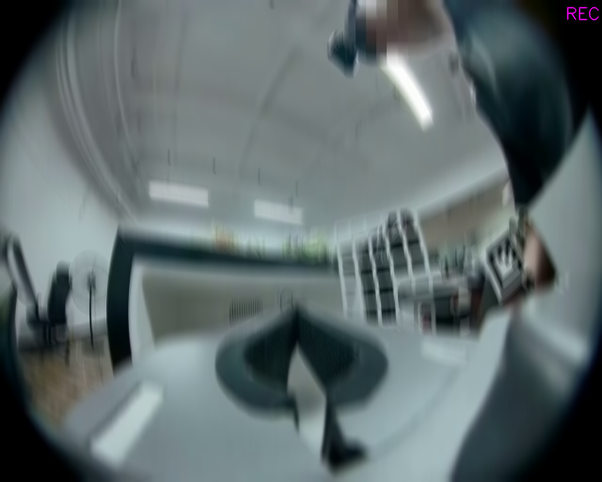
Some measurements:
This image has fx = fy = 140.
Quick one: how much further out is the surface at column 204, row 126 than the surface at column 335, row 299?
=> around 161 centimeters
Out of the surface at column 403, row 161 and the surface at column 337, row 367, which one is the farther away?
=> the surface at column 403, row 161
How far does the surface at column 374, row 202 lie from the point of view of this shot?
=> around 404 centimeters
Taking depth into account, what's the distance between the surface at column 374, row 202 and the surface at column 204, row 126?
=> around 476 centimeters
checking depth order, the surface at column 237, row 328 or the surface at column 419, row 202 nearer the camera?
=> the surface at column 237, row 328
